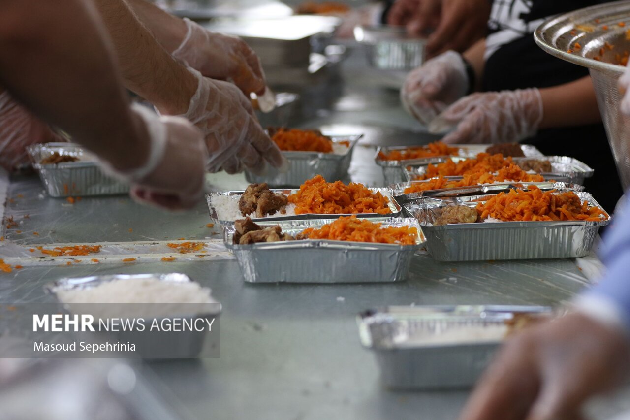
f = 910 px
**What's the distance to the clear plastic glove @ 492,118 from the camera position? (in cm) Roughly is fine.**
~127 cm

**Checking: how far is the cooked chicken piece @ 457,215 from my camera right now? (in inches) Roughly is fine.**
~36 in

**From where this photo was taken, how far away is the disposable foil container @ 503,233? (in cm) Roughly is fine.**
~90 cm

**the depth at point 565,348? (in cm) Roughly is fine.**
~59 cm

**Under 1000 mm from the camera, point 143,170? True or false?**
True

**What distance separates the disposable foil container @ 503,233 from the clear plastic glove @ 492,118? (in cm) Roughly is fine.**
~40 cm

